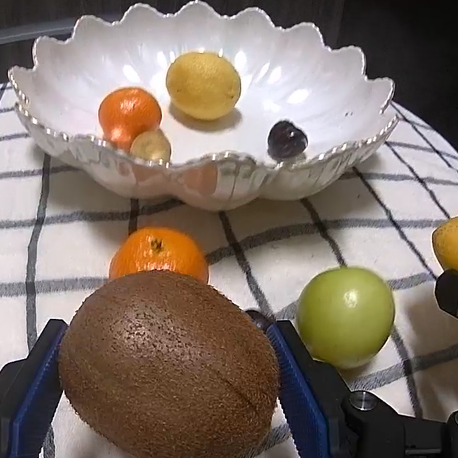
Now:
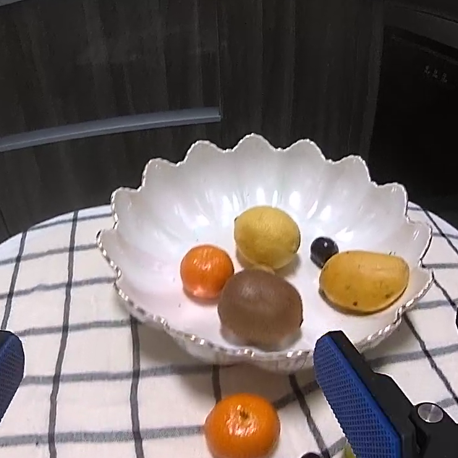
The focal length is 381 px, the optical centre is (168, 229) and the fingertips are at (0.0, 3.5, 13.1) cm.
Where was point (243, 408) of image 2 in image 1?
[156, 238]
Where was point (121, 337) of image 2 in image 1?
[30, 185]
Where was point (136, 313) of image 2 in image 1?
[45, 142]
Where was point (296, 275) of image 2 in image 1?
[235, 129]
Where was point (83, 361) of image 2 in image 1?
out of view
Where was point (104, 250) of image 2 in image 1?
[17, 89]
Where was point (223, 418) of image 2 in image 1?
[131, 251]
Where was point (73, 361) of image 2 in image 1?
out of view
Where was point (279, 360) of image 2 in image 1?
[202, 169]
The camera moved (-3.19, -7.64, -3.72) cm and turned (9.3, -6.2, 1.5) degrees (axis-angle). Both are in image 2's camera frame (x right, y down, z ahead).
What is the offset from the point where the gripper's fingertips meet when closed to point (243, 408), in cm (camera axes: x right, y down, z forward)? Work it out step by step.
In image 1: (156, 238)
Lens distortion: too large to triangulate
Depth by eye ≈ 21.1 cm
Right of the camera ≈ 4.5 cm
Down from the camera ≈ 10.9 cm
Offset = (right, down, depth) − fingertips = (4.5, 10.9, 21.1) − (0.0, 3.5, 13.1) = (4.5, 7.4, 8.0) cm
Is that point where the fingertips would close? no
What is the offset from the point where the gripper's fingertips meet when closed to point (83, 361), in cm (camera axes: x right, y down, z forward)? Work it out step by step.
In image 1: out of view, so can't triangulate
Depth by eye ≈ 29.0 cm
Right of the camera ≈ -6.9 cm
Down from the camera ≈ 10.7 cm
Offset = (right, down, depth) − fingertips = (-6.9, 10.7, 29.0) − (0.0, 3.5, 13.1) = (-6.9, 7.2, 15.9) cm
Is that point where the fingertips would close? no
